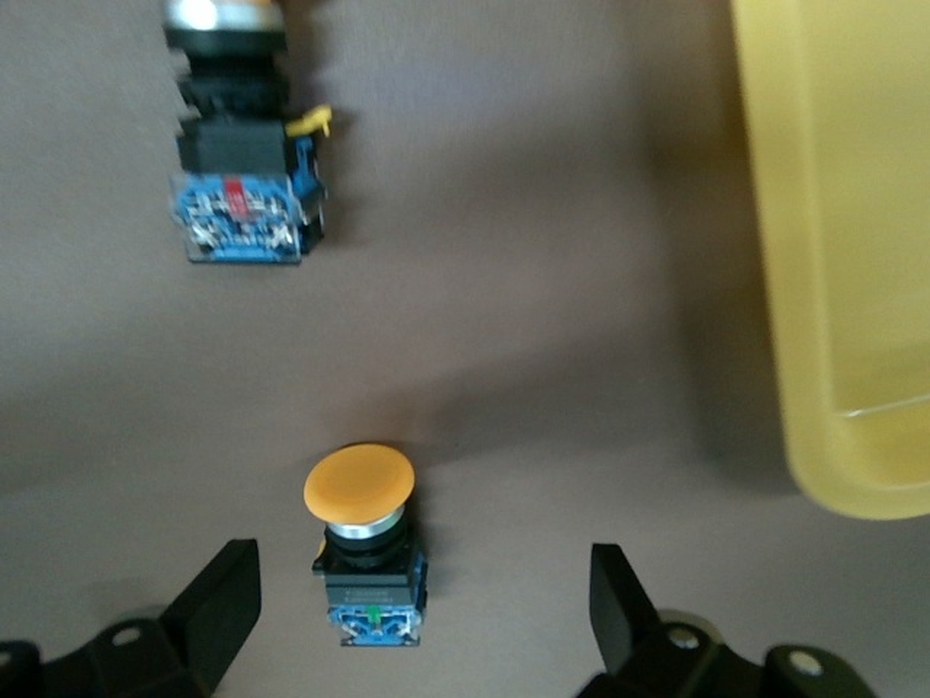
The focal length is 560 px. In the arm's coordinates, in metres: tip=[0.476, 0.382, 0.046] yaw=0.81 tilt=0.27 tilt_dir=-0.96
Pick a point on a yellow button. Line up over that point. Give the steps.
Yellow button: at (364, 480)
Where the gripper would land: (447, 451)
Offset right in the picture ≈ -0.027 m
Offset up in the picture ≈ 0.001 m
Picture right, in the arm's axes = (cos(yaw), sin(yaw)) = (cos(0.81), sin(0.81)) = (0.689, 0.724)
Picture up, in the arm's axes = (-sin(yaw), cos(yaw)) = (-0.724, 0.689)
Move = offset right × picture right + offset up × picture up = -0.027 × (0.689, 0.724) + 0.001 × (-0.724, 0.689) = (-0.019, -0.019) m
New position = tip + move = (0.476, 0.382) + (-0.019, -0.019) = (0.457, 0.363) m
Length of the move = √((-0.019)² + (-0.019)²) = 0.027 m
Lined up already (within 0.02 m)? 0.027 ≥ 0.02, so no
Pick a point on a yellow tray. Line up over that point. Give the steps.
Yellow tray: at (834, 73)
Where the gripper would land: (447, 451)
Offset right in the picture ≈ 0.114 m
Offset up in the picture ≈ 0.129 m
Picture right, in the arm's axes = (cos(yaw), sin(yaw)) = (cos(0.81), sin(0.81)) = (0.689, 0.724)
Picture up, in the arm's axes = (-sin(yaw), cos(yaw)) = (-0.724, 0.689)
Move = offset right × picture right + offset up × picture up = 0.114 × (0.689, 0.724) + 0.129 × (-0.724, 0.689) = (-0.015, 0.171) m
New position = tip + move = (0.476, 0.382) + (-0.015, 0.171) = (0.461, 0.553) m
Length of the move = √((-0.015)² + 0.171²) = 0.172 m
Lined up already (within 0.02 m)? 0.172 ≥ 0.02, so no
